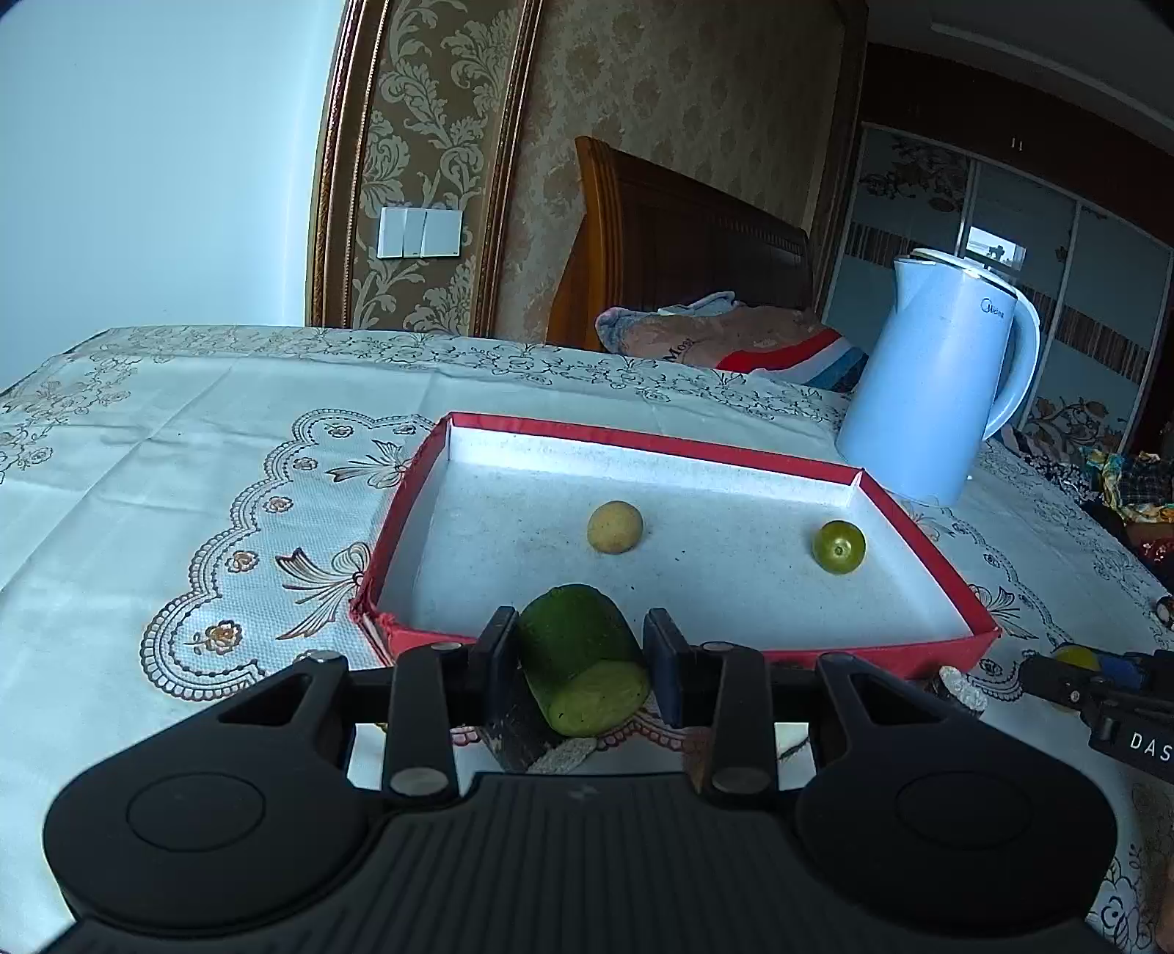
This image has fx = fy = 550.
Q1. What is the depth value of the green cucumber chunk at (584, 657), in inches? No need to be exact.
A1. 5 in from the camera.

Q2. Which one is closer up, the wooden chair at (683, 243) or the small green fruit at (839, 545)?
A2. The small green fruit is closest.

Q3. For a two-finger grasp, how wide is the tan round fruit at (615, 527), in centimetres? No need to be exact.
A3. 3 cm

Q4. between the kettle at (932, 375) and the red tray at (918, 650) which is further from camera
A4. The kettle.

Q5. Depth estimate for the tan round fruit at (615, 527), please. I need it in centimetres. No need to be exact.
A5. The depth is 29 cm.

